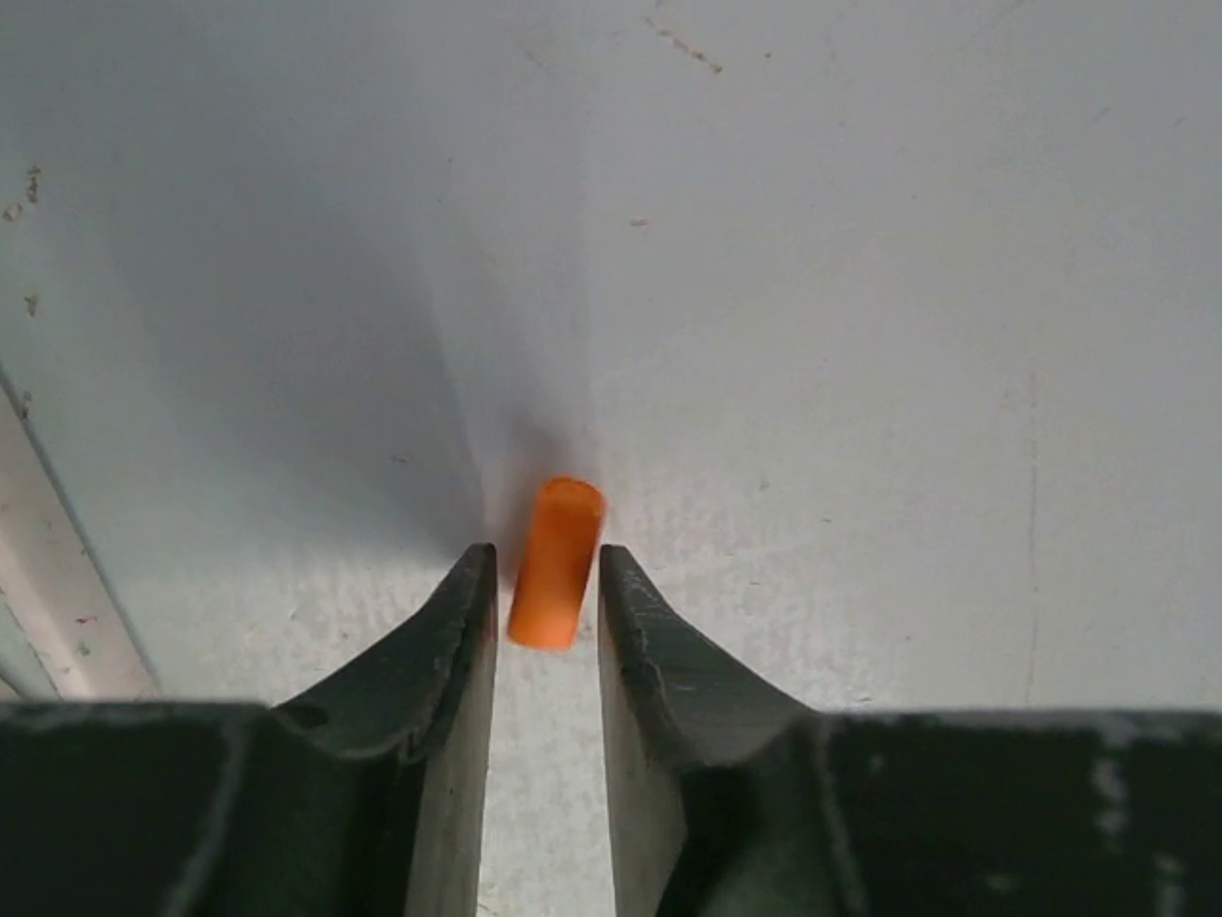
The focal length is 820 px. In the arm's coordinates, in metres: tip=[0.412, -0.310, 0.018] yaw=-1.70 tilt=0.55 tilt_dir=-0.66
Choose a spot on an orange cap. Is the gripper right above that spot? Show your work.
Orange cap: at (569, 507)
Where the gripper would land: (547, 557)
Offset right in the image ≈ 0.003 m
Offset up in the image ≈ 0.010 m
Image right, in the arm's axes = (cos(yaw), sin(yaw)) = (cos(-1.70), sin(-1.70)) = (-0.129, -0.992)
Image up, in the arm's axes = (-sin(yaw), cos(yaw)) = (0.992, -0.129)
Move = offset right · image right + offset up · image up = 0.003 · (-0.129, -0.992) + 0.010 · (0.992, -0.129) = (0.010, -0.004) m
Goal = tip + move = (0.412, -0.310) + (0.010, -0.004) = (0.422, -0.314) m
Distance to move = √(0.010² + (-0.004)²) = 0.011 m
Lined up (within 0.02 m)? 0.011 < 0.02, so yes
